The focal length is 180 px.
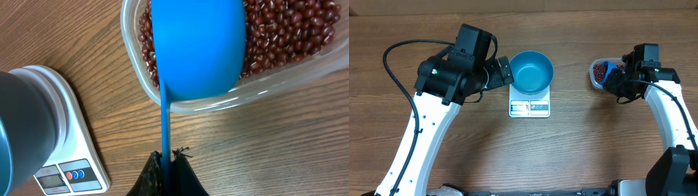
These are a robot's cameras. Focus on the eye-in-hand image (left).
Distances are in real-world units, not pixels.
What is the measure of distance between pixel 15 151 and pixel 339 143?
12.50 inches

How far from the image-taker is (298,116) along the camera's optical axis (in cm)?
17.3

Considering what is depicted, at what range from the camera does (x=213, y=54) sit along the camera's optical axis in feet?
0.285

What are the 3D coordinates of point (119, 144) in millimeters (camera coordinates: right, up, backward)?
(-79, -70, -258)

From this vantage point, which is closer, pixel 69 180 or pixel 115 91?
pixel 115 91

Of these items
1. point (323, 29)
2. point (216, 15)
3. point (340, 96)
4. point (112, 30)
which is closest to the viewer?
point (216, 15)

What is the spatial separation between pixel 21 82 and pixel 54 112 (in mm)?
52

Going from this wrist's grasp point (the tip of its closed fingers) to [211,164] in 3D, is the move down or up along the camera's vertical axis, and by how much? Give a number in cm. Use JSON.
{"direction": "down", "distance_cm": 4.6}

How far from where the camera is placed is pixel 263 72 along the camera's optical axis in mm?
134

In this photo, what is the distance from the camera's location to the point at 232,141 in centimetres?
20.0

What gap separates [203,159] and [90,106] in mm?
178

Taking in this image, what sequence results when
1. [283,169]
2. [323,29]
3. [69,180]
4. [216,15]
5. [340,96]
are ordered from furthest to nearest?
[69,180] > [283,169] > [340,96] > [323,29] > [216,15]

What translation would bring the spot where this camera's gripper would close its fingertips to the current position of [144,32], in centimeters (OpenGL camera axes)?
(-2.3, 8.6, -4.6)

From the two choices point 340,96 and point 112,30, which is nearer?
point 340,96

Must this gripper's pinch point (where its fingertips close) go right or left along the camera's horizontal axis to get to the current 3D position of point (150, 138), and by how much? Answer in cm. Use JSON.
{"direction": "left", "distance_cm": 3.0}

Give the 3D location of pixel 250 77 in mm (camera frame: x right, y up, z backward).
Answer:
(60, 16, -136)

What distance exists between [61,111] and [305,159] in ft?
0.975

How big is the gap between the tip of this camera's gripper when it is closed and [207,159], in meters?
0.133

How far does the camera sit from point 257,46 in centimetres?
13.5

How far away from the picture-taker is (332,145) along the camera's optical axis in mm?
168

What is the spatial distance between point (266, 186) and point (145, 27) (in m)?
0.208

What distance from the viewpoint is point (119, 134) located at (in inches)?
10.03

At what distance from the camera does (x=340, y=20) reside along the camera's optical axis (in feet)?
0.494

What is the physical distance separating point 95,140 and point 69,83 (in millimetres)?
97

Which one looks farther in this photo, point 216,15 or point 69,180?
point 69,180

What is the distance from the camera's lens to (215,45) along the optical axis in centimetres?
8.6

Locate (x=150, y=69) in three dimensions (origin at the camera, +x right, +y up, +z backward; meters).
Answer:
(-0.018, 0.022, -0.142)
